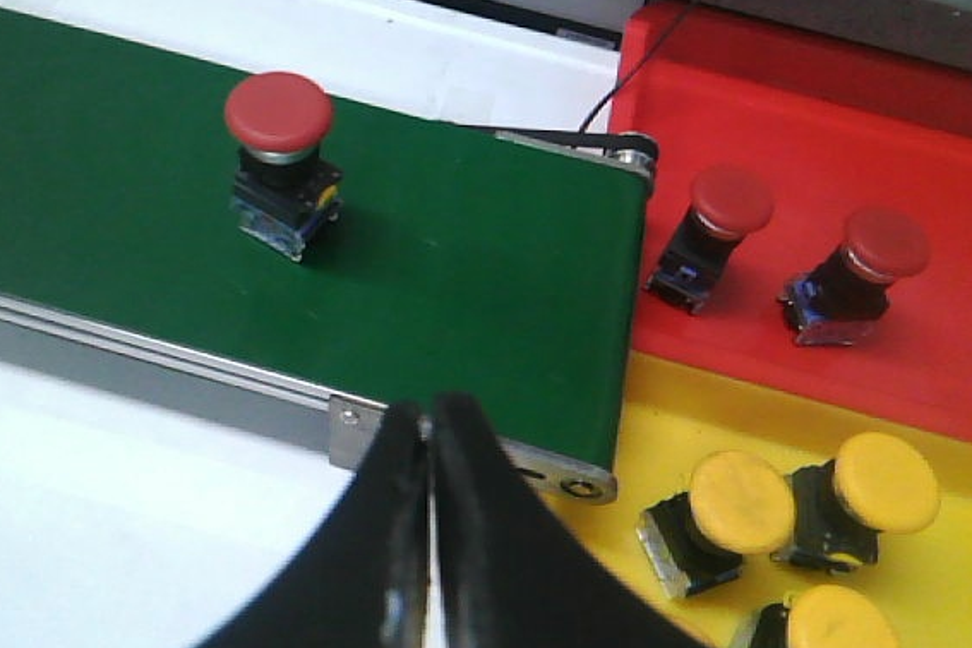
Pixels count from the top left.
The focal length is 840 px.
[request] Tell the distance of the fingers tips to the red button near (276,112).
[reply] roughly 20.5 centimeters
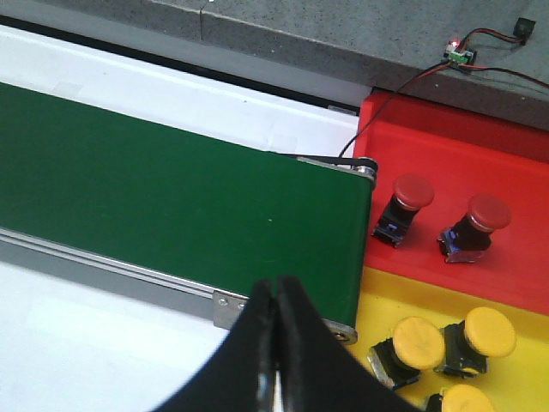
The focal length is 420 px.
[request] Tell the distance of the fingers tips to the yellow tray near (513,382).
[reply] roughly 35.3 centimeters
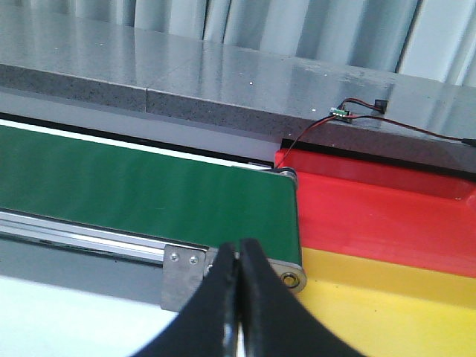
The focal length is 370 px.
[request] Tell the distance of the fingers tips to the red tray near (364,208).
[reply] roughly 44.3 centimeters
